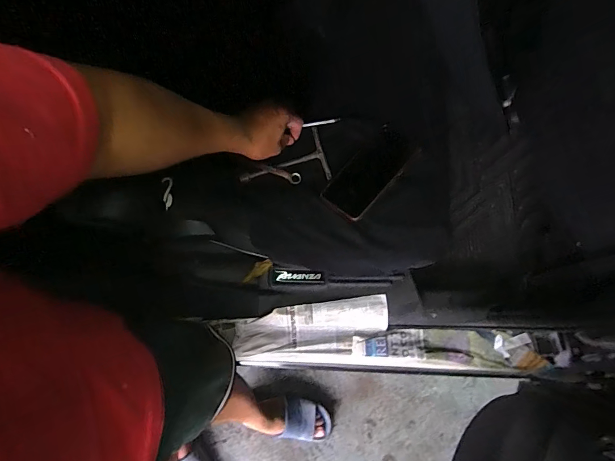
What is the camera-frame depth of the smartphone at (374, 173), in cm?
56.1
